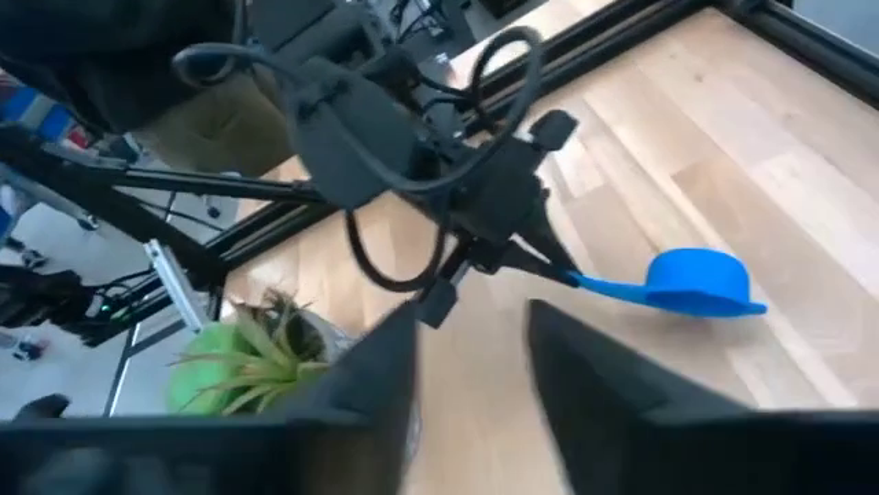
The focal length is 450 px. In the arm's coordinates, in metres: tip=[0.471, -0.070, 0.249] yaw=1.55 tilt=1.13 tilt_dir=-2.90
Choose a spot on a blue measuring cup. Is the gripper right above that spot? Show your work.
Blue measuring cup: at (697, 286)
Spot straight below the gripper: below the picture
Error right in the picture ≈ 0.069 m
Error up in the picture ≈ 0.100 m
Picture right, in the arm's axes = (cos(yaw), sin(yaw)) = (cos(1.55), sin(1.55)) = (0.021, 1.000)
Picture up, in the arm's axes = (-sin(yaw), cos(yaw)) = (-1.000, 0.021)
Move = error right · picture right + error up · picture up = 0.069 · (0.021, 1.000) + 0.100 · (-1.000, 0.021) = (-0.099, 0.071) m
New position = tip + move = (0.471, -0.070) + (-0.099, 0.071) = (0.372, 0.001) m
Length of the move = √((-0.099)² + 0.071²) = 0.122 m
Lined up (within 0.02 m)? 0.122 ≥ 0.02, so no
